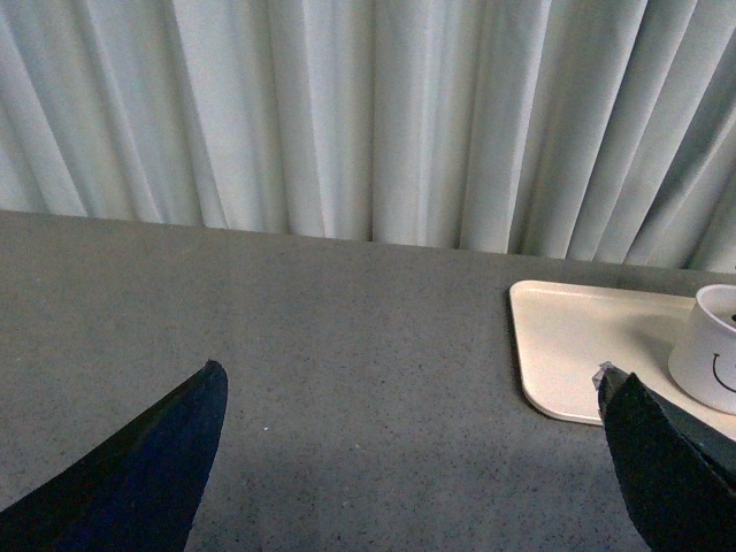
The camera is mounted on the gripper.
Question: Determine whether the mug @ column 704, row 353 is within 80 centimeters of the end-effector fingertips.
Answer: Yes.

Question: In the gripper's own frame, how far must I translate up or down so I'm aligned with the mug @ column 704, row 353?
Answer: Down: 18.4 centimeters.

